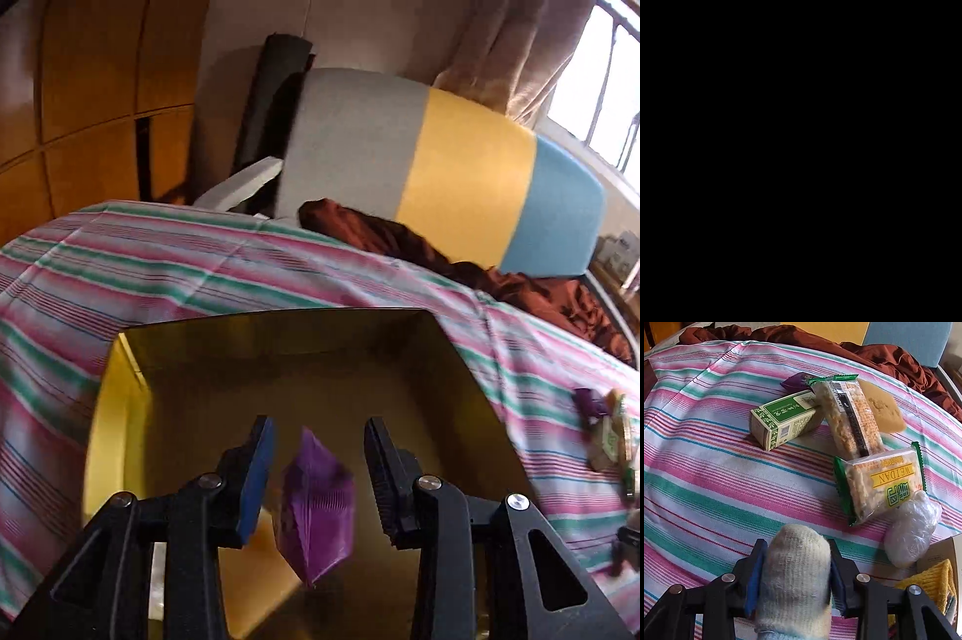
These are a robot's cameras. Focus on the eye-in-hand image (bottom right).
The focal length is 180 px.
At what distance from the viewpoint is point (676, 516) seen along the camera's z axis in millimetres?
121

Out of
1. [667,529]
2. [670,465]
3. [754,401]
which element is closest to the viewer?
[667,529]

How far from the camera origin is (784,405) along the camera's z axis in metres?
0.15

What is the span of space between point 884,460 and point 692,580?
183mm

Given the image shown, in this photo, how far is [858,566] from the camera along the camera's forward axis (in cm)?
12.8

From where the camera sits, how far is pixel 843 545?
0.13m

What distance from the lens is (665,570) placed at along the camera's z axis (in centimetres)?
9.8

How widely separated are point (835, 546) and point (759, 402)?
0.17 metres

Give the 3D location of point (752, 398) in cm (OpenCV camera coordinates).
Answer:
(-5.9, -10.0, 19.3)

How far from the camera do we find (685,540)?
0.373 feet

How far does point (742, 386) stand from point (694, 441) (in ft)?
0.34

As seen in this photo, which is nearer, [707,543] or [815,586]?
[815,586]

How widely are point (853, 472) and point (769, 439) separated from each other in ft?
0.24

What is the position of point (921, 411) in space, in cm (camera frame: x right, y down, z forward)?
(21.2, -12.9, 25.3)

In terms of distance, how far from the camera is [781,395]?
20.2 cm

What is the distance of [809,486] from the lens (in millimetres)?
153

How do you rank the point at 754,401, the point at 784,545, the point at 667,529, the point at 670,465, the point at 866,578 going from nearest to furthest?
the point at 866,578, the point at 784,545, the point at 667,529, the point at 670,465, the point at 754,401

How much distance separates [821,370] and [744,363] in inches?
4.80

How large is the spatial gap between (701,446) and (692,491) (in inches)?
1.91

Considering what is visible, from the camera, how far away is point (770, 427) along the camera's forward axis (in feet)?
0.45

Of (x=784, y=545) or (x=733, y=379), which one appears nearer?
(x=784, y=545)

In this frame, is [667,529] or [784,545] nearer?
[784,545]

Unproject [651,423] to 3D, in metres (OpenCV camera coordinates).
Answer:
(-0.187, -0.077, 0.154)
